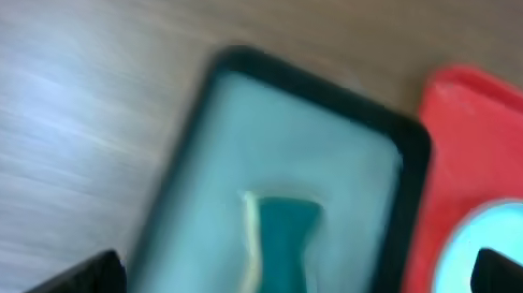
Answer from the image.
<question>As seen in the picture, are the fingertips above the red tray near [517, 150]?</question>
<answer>No.</answer>
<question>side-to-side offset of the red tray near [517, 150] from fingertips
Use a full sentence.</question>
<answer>Lining my fingers up with the red tray near [517, 150] takes a sideways move of 22.3 cm to the right.</answer>
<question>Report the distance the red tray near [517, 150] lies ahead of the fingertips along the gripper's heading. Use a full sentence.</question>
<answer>In the gripper's forward direction, the gap from the tips to the red tray near [517, 150] measures 24.4 cm.</answer>
